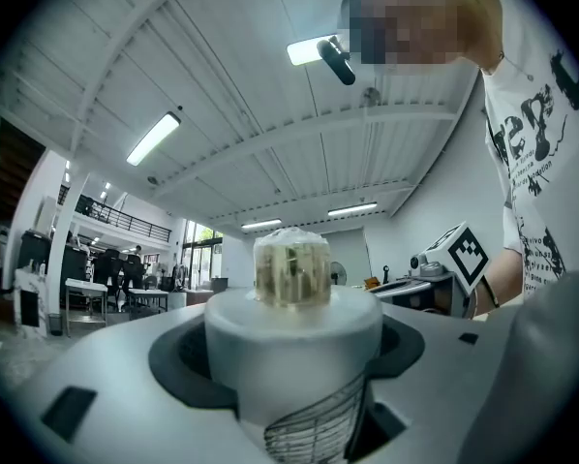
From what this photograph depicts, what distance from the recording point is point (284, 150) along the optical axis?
220.4cm

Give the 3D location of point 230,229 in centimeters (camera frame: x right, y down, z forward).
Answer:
(-224.0, -10.6, 539.7)

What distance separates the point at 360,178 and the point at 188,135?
10.969 ft

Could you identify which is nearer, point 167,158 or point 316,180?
point 167,158

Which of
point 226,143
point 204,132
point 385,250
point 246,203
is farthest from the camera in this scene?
point 385,250

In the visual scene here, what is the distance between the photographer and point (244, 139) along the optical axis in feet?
6.324

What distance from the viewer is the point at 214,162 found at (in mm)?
2083

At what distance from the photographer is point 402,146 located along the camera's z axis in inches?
78.98

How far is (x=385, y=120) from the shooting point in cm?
151.3

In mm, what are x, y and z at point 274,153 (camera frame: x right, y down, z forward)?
(-251, -1303, 2250)

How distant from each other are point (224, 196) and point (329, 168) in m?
2.517

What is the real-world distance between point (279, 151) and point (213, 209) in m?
2.799

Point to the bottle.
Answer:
(293, 355)

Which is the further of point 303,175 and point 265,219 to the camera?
point 265,219

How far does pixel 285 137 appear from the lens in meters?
1.815

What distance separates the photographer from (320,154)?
230.5 centimetres

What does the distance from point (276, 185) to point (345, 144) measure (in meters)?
1.627

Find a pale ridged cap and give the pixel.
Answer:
[291,265]

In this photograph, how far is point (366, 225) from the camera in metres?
4.865
